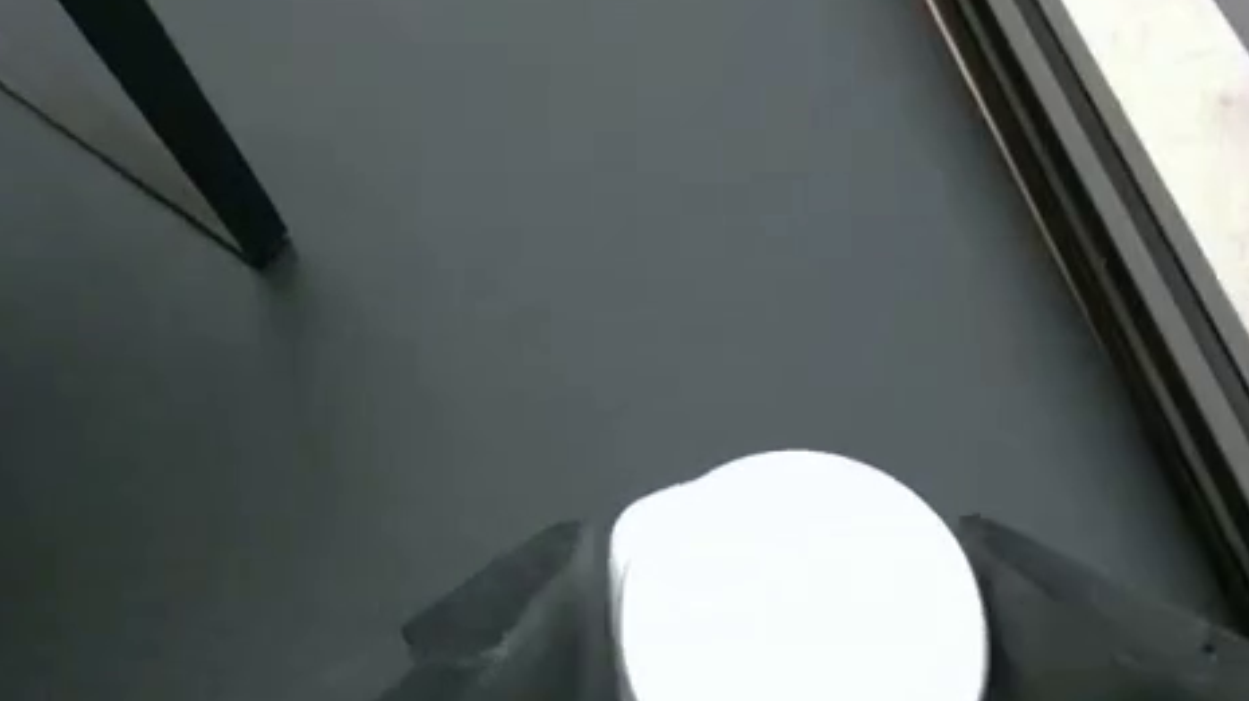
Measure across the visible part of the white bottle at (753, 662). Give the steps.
Physical span: about 3.8 cm
Edge pixels: (621, 684), (984, 624)
Apparent span = sqrt((984 - 621)^2 + (684 - 624)^2) = 368 px
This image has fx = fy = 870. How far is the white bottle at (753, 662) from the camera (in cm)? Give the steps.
Depth = focal length * physical span / apparent span = 870 * 3.8 / 368 = 9.0 cm
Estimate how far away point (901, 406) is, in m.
0.192
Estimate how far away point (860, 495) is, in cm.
9.4
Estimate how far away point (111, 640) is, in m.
0.161
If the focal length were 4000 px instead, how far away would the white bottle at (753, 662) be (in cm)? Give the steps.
Depth = focal length * physical span / apparent span = 4000 * 3.8 / 368 = 41.3 cm
